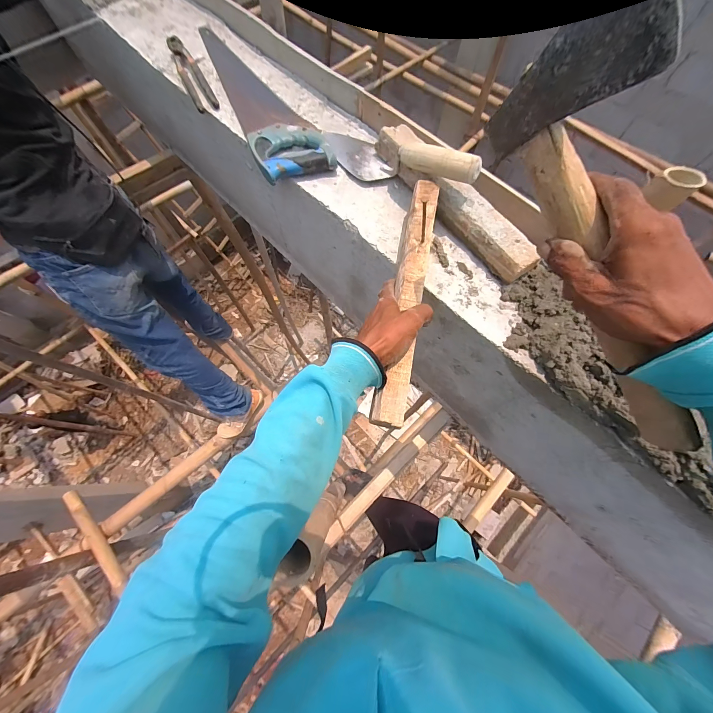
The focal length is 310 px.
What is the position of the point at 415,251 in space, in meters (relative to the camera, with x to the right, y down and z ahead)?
(0.080, -0.143, 0.417)

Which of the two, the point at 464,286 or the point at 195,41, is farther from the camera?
the point at 195,41

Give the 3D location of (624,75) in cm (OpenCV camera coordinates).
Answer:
(15.0, -15.7, 17.0)

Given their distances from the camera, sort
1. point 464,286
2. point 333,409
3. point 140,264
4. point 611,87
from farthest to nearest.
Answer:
point 140,264, point 464,286, point 333,409, point 611,87

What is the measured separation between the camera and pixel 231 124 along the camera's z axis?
1.859 feet

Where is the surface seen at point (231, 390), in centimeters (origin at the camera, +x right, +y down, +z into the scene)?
(-50.5, 13.6, 123.7)

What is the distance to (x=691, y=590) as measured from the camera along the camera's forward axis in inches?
17.79

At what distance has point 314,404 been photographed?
299 mm

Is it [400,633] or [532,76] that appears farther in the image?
[400,633]

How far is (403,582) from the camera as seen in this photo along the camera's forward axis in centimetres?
35.6

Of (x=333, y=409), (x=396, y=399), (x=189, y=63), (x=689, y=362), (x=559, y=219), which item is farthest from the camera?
(x=189, y=63)

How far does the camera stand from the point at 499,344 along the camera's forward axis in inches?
17.06

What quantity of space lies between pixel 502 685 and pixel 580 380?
1.062 feet

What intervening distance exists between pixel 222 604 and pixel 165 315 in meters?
1.02

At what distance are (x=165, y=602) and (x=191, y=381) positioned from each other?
1023 mm

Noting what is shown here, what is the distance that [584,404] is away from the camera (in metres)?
0.39

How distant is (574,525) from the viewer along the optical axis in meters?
0.63

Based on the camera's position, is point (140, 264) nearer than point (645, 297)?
No

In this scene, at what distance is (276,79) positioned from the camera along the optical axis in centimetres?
61.4

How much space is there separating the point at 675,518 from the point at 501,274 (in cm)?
39.5

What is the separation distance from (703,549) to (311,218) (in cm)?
76.6

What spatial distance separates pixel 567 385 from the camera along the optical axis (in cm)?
39.1

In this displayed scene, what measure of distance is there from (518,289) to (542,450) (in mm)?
284
